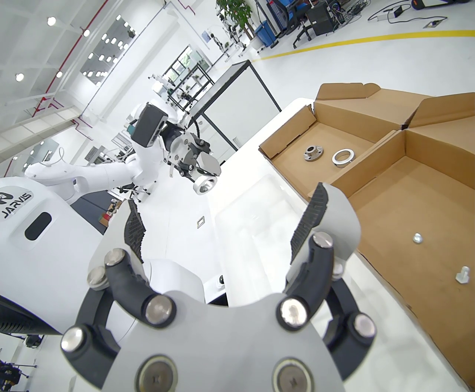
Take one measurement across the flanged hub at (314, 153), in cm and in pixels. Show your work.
Real size: about 5.1 cm
Endpoints: (304, 153), (322, 153)
Size in pixels = 322 - 304 = 18 px
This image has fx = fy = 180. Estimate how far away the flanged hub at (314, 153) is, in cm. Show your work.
Distance = focal length * real size / size in pixels = 180 * 5.1 / 18 = 51.0 cm
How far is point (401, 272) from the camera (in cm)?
24.6
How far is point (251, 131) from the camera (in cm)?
111.3
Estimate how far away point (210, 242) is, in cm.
171.0
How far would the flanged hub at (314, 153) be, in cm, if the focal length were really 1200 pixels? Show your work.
Distance = focal length * real size / size in pixels = 1200 * 5.1 / 18 = 340.0 cm
